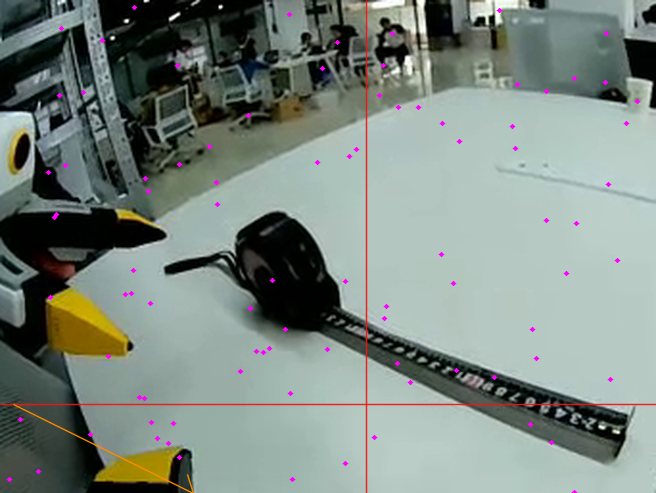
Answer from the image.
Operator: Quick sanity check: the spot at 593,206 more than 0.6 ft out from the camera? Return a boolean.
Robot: true
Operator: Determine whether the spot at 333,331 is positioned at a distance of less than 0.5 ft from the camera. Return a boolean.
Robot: false
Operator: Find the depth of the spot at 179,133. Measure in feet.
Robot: 13.4 ft
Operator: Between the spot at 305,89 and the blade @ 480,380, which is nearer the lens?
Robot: the blade @ 480,380
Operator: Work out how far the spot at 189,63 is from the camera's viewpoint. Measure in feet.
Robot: 17.4 ft
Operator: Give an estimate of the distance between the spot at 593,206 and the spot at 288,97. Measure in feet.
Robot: 15.6 ft
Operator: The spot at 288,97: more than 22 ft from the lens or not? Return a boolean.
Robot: false
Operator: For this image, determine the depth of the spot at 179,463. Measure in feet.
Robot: 0.3 ft
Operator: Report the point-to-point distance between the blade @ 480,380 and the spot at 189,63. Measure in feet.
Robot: 20.3 ft
